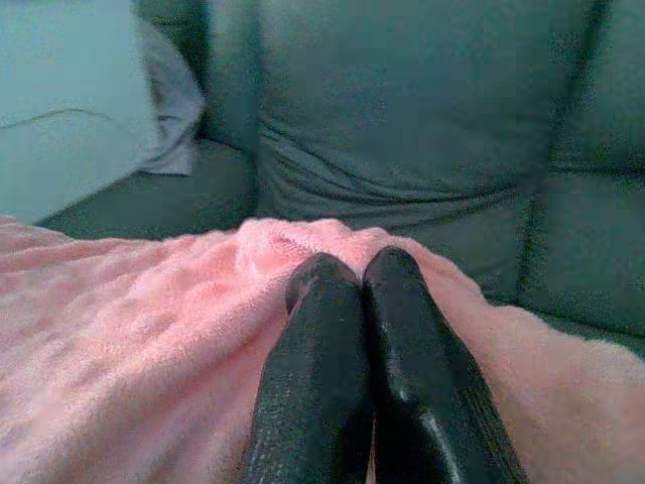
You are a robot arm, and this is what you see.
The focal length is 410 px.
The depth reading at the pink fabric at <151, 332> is 0.116m.
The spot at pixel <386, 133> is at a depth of 0.630m.
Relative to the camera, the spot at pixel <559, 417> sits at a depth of 0.082m.
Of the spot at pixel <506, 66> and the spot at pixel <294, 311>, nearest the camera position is the spot at pixel <294, 311>.
